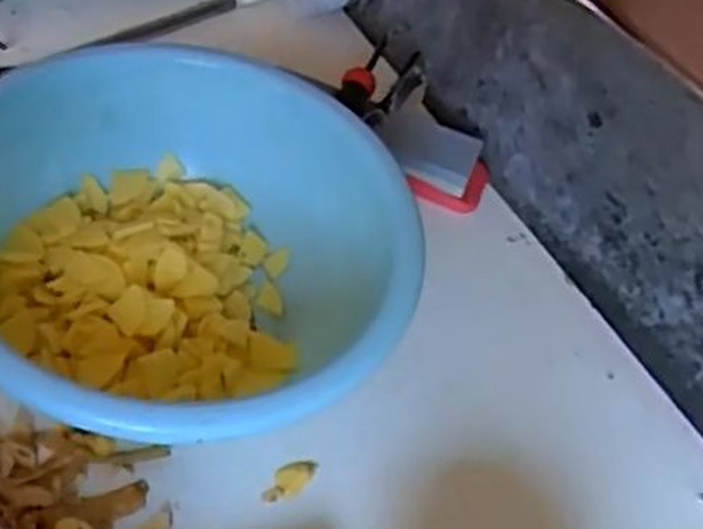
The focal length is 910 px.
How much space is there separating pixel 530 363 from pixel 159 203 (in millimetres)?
311

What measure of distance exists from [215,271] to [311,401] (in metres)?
0.184

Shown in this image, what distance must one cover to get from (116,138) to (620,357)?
429mm

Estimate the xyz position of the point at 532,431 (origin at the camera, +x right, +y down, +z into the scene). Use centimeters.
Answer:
(12.3, 11.8, 68.8)

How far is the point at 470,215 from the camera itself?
2.677 feet

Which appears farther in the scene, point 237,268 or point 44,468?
point 237,268

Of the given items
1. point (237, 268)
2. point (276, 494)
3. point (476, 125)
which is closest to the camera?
point (276, 494)

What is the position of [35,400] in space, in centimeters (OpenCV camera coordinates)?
(-17.6, 7.7, 48.6)

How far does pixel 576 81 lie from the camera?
2.434 ft

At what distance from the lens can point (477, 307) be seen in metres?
0.749

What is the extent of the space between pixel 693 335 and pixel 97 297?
42.5 centimetres

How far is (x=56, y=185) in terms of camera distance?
27.56 inches

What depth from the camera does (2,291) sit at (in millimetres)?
619

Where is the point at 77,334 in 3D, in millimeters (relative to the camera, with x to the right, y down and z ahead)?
(-189, 49, 604)

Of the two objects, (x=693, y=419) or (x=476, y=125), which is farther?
(x=476, y=125)

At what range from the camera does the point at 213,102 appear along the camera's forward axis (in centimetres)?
71.4

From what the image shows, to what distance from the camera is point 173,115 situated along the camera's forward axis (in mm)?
715

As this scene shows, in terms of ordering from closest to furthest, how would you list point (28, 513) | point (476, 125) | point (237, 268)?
point (28, 513) → point (237, 268) → point (476, 125)

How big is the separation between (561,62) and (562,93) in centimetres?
2.7

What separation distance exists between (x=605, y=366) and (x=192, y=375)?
1.071 feet

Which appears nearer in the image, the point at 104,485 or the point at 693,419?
the point at 104,485

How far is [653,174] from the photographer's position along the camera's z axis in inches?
27.61

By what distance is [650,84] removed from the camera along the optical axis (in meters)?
0.688
